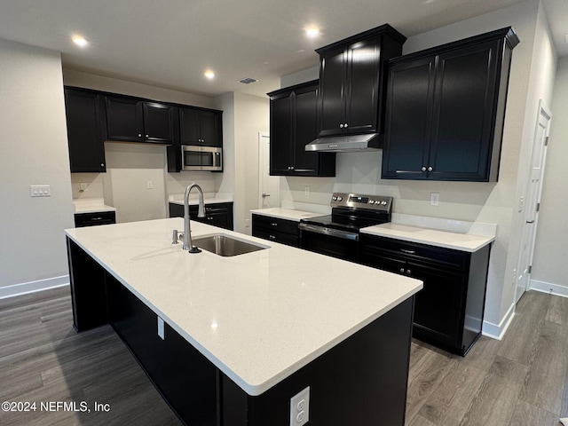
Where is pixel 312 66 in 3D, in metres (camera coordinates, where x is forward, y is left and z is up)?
(3.86, -0.37, 1.87)

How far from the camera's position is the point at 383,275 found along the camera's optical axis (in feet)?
5.01

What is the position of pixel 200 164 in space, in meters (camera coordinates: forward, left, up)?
(5.18, 1.43, 0.82)

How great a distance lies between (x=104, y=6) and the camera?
2.49 meters

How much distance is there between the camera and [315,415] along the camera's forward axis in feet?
3.32

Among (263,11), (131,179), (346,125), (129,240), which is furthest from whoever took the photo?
(131,179)

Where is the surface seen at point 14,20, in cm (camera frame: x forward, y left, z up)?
(275, 244, 174)

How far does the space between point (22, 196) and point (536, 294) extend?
19.7ft

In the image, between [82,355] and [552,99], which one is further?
[552,99]

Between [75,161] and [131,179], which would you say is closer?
[75,161]

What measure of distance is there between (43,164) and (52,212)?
0.56 metres

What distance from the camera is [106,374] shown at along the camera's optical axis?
6.96 feet

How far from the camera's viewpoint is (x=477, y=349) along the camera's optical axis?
2.47 m

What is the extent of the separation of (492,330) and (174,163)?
470 cm

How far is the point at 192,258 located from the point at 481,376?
84.7 inches

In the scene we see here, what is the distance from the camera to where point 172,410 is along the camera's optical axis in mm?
1787

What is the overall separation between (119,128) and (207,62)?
5.26 ft

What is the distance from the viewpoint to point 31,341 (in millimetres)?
2520

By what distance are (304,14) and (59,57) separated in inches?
114

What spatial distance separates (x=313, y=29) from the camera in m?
2.86

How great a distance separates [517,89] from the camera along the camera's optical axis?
2.38m

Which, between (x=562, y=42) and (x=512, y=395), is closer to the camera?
(x=512, y=395)

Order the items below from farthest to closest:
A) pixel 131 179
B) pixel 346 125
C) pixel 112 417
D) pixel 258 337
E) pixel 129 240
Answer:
pixel 131 179
pixel 346 125
pixel 129 240
pixel 112 417
pixel 258 337
